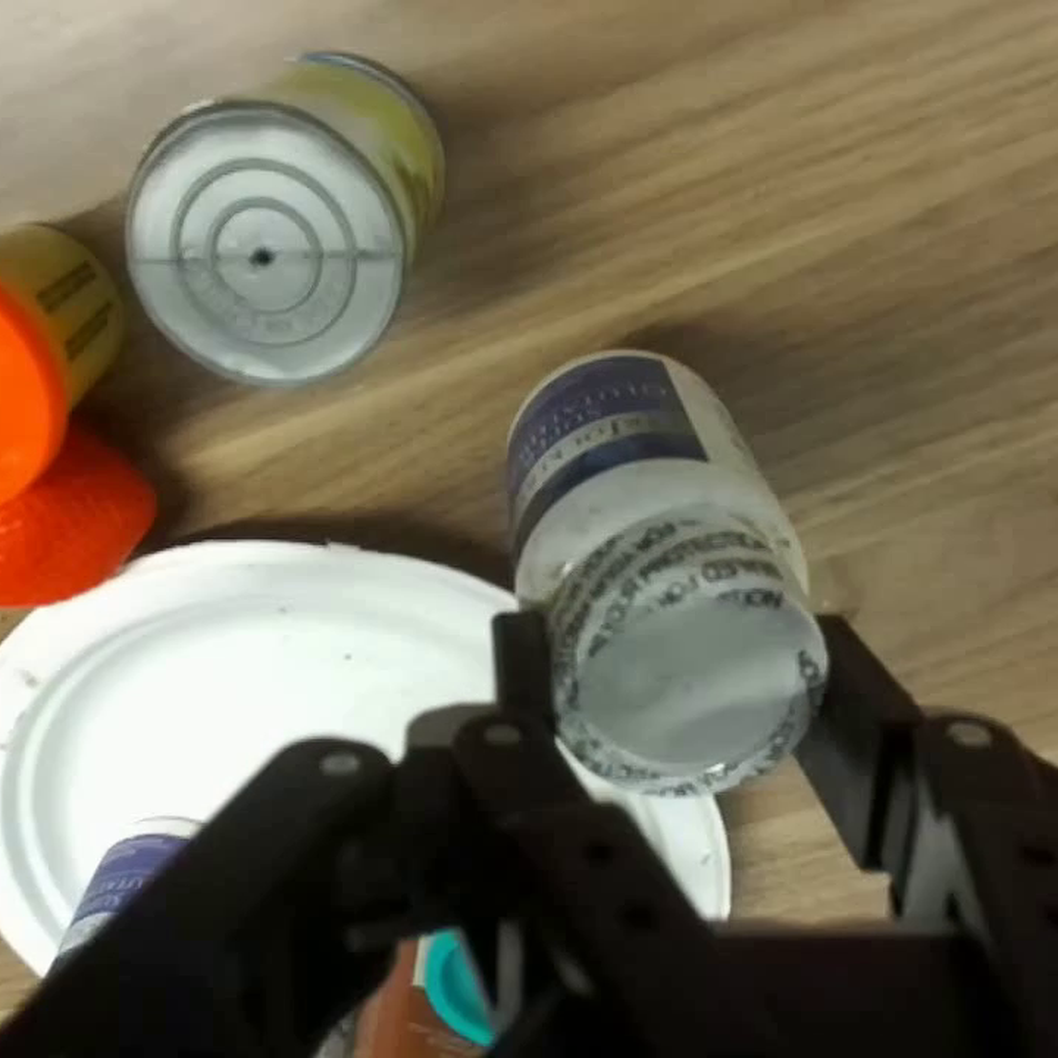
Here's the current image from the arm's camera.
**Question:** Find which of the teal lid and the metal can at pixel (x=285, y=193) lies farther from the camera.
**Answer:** The teal lid.

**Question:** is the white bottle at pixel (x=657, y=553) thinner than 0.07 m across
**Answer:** Yep.

